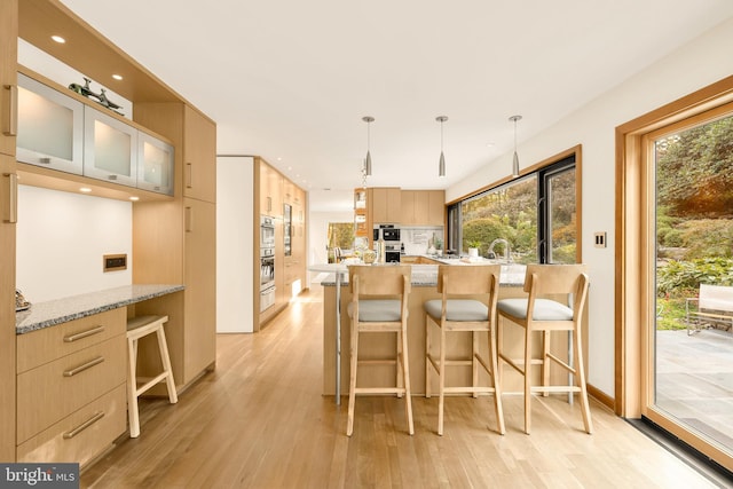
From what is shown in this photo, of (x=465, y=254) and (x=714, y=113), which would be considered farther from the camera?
(x=465, y=254)

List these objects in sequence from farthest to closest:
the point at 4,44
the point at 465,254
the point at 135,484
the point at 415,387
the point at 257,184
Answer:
the point at 465,254 > the point at 257,184 > the point at 415,387 > the point at 135,484 > the point at 4,44

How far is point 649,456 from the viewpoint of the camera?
6.49 feet

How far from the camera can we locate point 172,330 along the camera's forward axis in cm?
276

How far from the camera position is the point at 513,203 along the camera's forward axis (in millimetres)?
4691

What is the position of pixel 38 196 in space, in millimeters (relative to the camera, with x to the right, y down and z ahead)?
(-1931, -283, 2021)

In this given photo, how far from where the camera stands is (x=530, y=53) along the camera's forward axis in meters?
2.09

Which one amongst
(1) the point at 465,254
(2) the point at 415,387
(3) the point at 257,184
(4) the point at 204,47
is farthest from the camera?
(1) the point at 465,254

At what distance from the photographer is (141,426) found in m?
2.27

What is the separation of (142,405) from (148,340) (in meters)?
0.47

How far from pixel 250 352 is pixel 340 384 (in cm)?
154

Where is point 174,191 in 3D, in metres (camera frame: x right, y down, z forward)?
(-1.55, -0.43, 2.77)

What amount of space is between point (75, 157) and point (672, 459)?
3.72 m

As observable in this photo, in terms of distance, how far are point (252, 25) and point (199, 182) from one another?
1.62 metres

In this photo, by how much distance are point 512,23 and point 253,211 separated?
12.2 ft

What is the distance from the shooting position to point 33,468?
1.46 m

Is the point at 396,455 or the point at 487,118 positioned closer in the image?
the point at 396,455

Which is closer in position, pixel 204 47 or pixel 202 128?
pixel 204 47

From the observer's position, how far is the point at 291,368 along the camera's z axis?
11.0ft

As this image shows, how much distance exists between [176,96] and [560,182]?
352cm

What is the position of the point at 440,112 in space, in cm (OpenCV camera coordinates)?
(66, -117, 306)

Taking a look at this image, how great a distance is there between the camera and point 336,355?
268 cm

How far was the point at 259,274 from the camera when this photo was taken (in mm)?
4660
